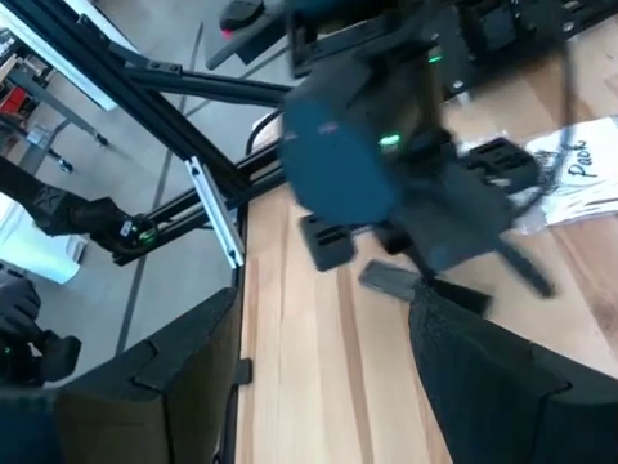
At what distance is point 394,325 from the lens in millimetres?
375

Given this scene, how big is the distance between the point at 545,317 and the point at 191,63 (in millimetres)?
3490

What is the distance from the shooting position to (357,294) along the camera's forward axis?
16.23 inches

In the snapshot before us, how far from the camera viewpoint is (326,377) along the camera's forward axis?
383mm

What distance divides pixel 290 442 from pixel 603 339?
0.254 meters

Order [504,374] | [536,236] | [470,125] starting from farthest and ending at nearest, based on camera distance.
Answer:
[470,125] > [536,236] > [504,374]

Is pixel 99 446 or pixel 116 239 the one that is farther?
pixel 116 239

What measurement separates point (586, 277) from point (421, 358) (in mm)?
277

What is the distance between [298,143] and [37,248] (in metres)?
2.768

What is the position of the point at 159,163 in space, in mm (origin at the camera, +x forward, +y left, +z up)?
(2819, 1035, 475)

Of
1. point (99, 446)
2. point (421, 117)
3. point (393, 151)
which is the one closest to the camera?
point (99, 446)

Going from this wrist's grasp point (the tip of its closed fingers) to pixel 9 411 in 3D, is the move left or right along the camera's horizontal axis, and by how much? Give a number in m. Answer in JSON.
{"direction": "left", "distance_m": 0.030}

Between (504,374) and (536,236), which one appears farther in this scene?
(536,236)

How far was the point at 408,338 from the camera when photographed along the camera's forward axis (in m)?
0.362

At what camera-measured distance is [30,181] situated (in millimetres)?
581

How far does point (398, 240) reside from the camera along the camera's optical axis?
0.316 metres

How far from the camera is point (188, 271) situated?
199.5cm

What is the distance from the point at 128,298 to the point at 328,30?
2.209m

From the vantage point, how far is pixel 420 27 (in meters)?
0.207

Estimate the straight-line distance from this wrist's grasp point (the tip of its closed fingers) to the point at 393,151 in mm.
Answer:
109

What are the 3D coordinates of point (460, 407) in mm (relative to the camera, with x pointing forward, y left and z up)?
(82, -29, -34)

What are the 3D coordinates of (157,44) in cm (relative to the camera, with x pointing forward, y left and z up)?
(390.6, 145.1, 179.4)

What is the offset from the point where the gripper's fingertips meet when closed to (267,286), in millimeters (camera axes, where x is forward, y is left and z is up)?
(377, 53, -45)

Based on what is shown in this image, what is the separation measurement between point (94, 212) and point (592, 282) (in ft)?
1.994

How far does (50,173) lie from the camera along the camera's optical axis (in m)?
3.539

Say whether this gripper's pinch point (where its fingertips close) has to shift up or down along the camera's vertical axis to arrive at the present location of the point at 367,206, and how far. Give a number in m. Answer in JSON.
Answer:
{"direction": "up", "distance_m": 0.031}

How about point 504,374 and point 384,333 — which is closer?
point 504,374
